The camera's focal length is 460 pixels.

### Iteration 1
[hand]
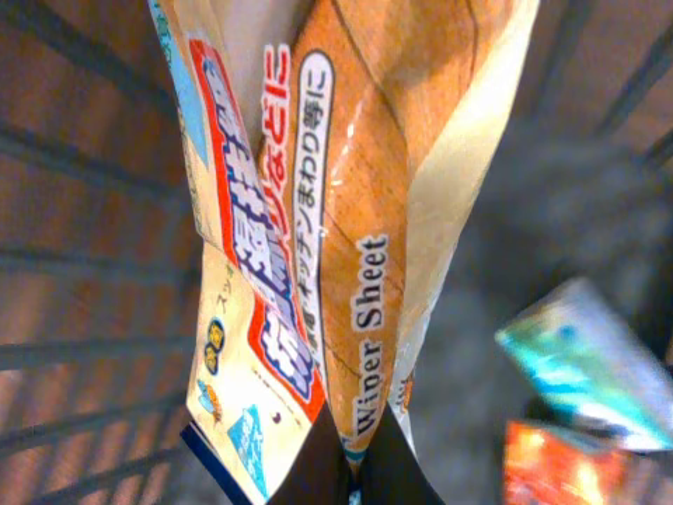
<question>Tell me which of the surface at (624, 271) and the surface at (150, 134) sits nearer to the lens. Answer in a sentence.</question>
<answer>The surface at (150, 134) is the nearer one.</answer>
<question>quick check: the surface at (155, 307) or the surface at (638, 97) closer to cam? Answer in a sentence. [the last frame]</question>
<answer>It looks like the surface at (638, 97) is nearer.</answer>

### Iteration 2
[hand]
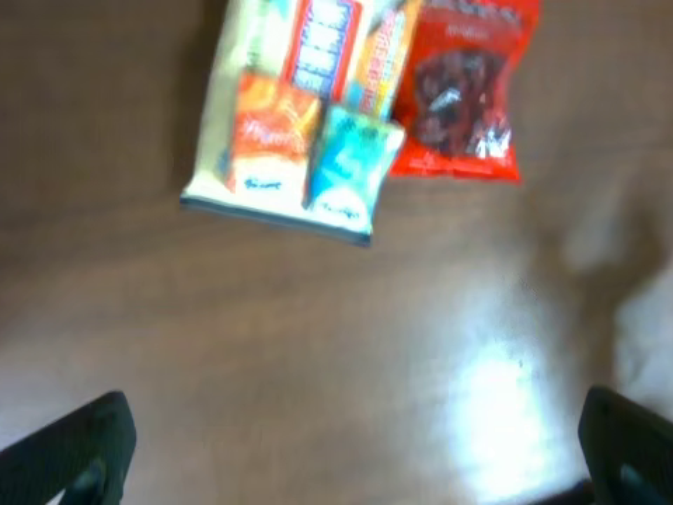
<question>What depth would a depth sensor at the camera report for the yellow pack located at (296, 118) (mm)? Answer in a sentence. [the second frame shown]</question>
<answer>I'd say 291 millimetres.</answer>

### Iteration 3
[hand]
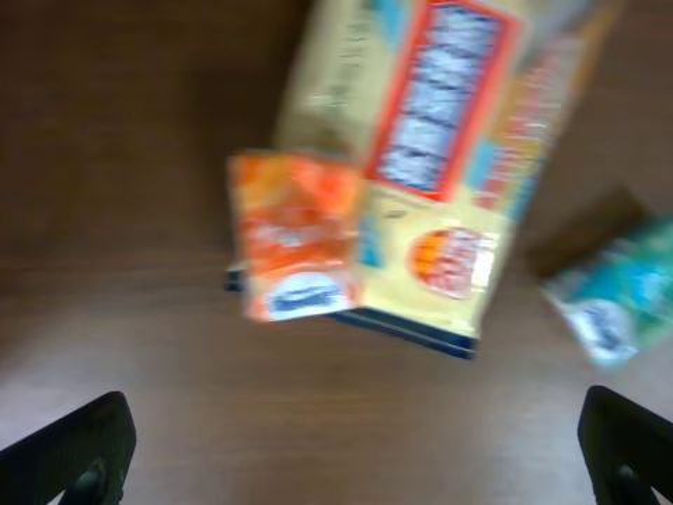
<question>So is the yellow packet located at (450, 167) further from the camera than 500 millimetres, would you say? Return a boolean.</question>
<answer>False</answer>
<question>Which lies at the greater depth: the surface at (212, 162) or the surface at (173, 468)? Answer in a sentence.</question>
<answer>That would be the surface at (173, 468).</answer>
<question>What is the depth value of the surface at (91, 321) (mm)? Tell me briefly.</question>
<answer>Looks like 261 millimetres.</answer>

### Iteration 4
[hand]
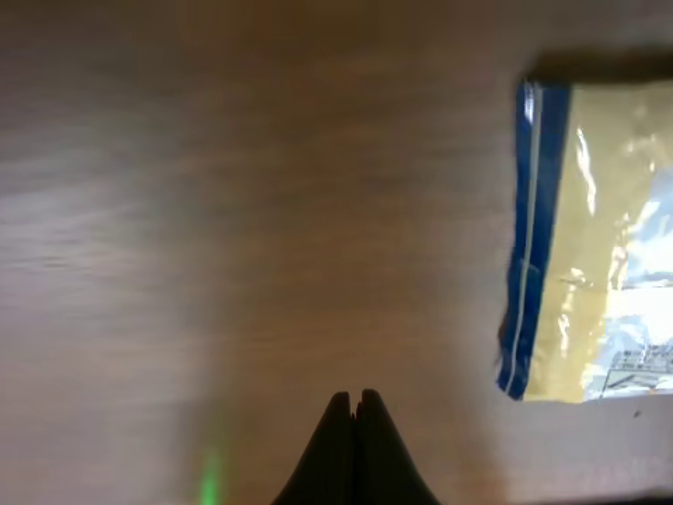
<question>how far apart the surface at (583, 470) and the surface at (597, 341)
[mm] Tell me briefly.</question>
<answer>About 194 millimetres apart.</answer>
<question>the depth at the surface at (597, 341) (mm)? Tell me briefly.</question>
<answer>Approximately 147 millimetres.</answer>
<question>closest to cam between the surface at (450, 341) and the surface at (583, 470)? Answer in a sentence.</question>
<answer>That's the surface at (450, 341).</answer>
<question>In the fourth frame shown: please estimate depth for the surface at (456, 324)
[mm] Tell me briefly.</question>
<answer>Somewhere near 174 millimetres.</answer>
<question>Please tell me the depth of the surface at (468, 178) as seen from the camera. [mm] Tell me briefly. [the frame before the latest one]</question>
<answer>Roughly 210 millimetres from the viewpoint.</answer>
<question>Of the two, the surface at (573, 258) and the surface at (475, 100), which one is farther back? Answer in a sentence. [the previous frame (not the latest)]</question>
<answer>The surface at (573, 258) is farther.</answer>
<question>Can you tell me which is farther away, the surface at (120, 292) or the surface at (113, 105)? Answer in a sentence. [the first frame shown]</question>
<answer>The surface at (120, 292) sits farther back.</answer>
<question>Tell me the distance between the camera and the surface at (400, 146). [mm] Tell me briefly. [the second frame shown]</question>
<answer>295 millimetres, roughly.</answer>
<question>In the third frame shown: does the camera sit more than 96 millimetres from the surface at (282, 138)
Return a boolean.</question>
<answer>True</answer>
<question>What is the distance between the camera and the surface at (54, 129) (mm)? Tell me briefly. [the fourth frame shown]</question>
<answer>Roughly 117 millimetres.</answer>
